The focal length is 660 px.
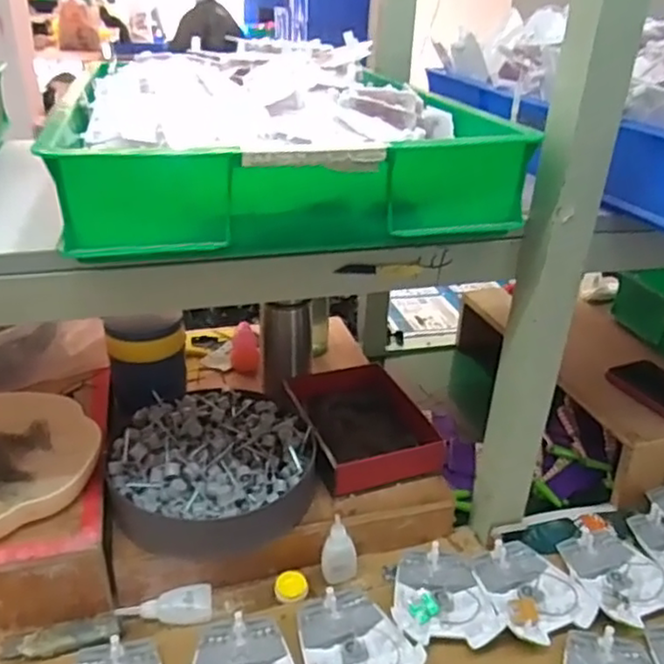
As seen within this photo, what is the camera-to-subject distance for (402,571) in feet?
2.142

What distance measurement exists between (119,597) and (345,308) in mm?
593

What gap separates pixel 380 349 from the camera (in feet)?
3.514

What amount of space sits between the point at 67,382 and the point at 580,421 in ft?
2.168

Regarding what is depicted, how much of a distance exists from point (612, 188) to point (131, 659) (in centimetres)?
59.5

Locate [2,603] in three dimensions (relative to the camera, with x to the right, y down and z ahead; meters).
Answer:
(-0.294, 0.242, 0.586)

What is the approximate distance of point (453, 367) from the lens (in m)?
1.118

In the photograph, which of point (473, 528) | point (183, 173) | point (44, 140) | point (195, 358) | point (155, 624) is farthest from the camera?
point (195, 358)

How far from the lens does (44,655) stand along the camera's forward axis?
577 millimetres

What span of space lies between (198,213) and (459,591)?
435mm

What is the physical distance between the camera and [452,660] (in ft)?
1.900

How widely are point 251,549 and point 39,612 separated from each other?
199 mm

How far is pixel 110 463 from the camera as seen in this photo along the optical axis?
64.5 centimetres

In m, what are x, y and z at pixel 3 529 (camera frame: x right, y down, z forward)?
(-0.293, 0.176, 0.585)

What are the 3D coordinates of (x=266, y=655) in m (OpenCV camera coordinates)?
(-0.057, 0.281, 0.571)

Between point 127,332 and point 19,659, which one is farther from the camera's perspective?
point 127,332

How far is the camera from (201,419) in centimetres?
71.1

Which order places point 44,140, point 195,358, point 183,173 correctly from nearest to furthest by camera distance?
point 183,173 → point 44,140 → point 195,358

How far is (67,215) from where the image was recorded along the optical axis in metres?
0.440

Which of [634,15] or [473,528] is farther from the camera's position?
[473,528]

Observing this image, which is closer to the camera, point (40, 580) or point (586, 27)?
point (586, 27)

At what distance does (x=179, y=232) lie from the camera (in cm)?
46.6

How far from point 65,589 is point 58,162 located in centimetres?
39.1
